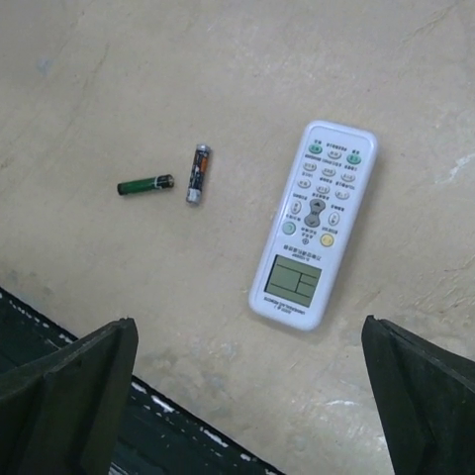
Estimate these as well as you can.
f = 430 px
Question: Relative to the green battery at <161, 182>, how far left/right, up/down and forward/back is the white remote control at <335, 152>, using the camera's directions? Use m. Use signs: + is right and up and forward.
Answer: [0.119, 0.012, -0.044]

Question: What is the camera-frame offset (left/right, up/down, forward/back) of the green battery at <161, 182> relative to the dark battery at <202, 150>? Use m. Positive means right and up and forward.
Answer: [-0.030, -0.022, 0.005]

Question: Based on the photo, is the white remote control narrow enough to grip with fingers that open to 0.03 m?
Answer: No

